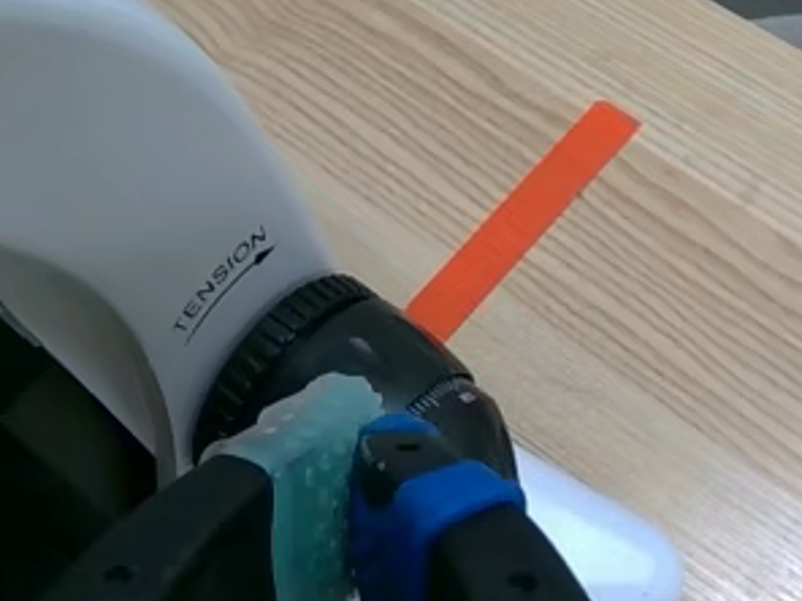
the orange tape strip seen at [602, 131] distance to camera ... 0.421 meters
